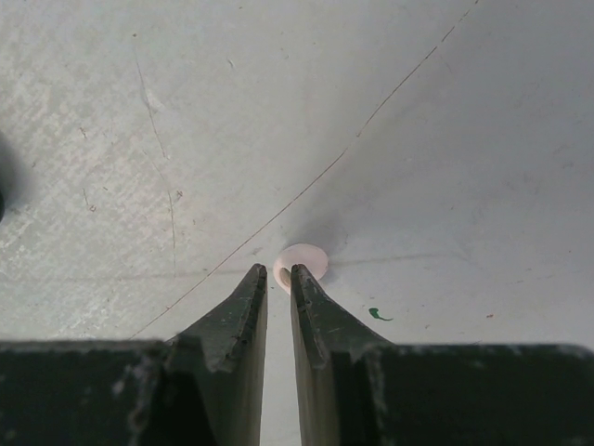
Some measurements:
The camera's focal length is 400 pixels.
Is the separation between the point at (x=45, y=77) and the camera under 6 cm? no
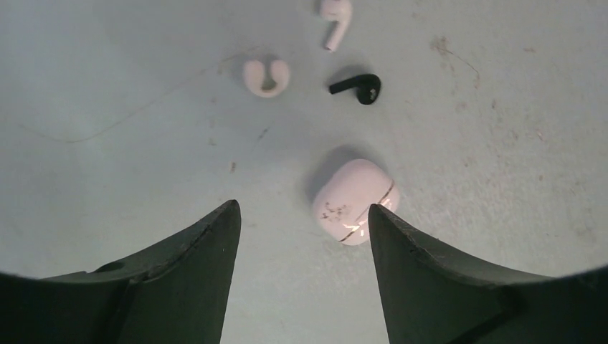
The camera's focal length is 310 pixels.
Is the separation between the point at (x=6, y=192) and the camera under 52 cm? yes
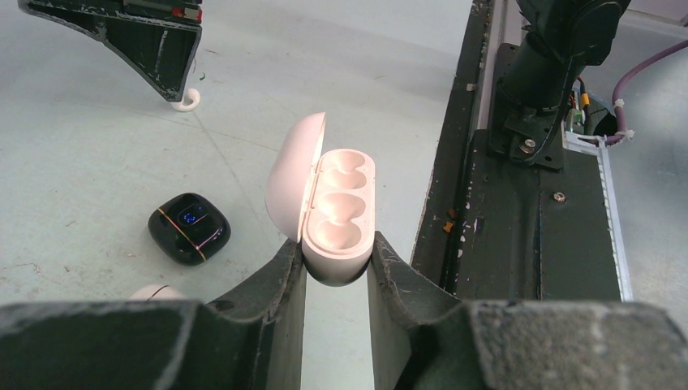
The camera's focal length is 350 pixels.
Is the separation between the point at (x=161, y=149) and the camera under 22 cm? no
